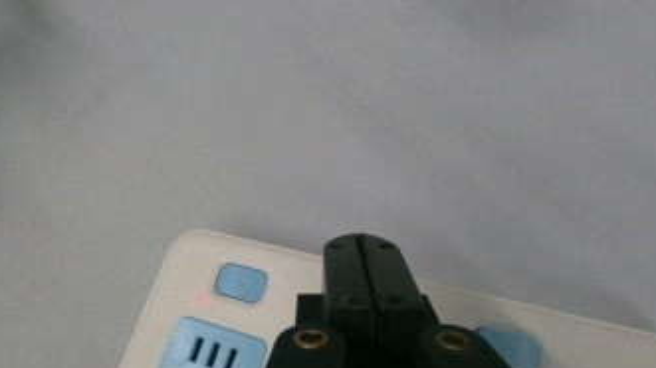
Ignore everything else; how wide is the blue button?
1.2 cm.
How far off is the blue button at pixel (x=242, y=279) from the strip at pixel (x=181, y=297)?
2.3 cm.
